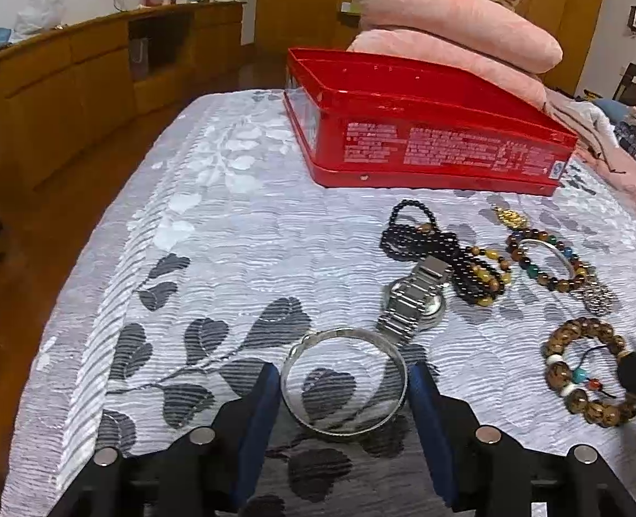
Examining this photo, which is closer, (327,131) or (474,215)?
(327,131)

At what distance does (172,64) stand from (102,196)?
4.092ft

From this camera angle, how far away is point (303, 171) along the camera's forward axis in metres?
0.25

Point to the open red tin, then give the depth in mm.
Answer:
(427,148), 223 mm

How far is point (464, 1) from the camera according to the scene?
702mm

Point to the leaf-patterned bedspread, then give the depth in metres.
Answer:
[233, 238], 0.184 metres

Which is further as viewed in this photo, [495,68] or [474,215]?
[495,68]

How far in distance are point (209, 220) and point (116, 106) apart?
1687 mm

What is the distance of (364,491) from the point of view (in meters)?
0.09

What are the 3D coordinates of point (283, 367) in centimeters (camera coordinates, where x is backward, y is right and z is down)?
(-12.5, -1.4, 4.1)

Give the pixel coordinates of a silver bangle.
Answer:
(339, 333)

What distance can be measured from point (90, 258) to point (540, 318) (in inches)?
10.09

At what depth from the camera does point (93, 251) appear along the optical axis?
17.0 cm

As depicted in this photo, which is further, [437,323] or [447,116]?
[447,116]

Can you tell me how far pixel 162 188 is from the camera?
0.717 ft

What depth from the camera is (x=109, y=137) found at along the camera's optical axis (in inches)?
56.01

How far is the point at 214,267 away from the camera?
166mm

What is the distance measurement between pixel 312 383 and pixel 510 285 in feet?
0.42

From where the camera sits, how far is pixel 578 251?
0.694 ft

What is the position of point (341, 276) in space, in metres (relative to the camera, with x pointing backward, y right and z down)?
(-0.169, 0.012, 0.009)

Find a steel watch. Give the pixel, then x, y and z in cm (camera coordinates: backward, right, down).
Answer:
(411, 303), at (-14.1, 4.0, 1.9)
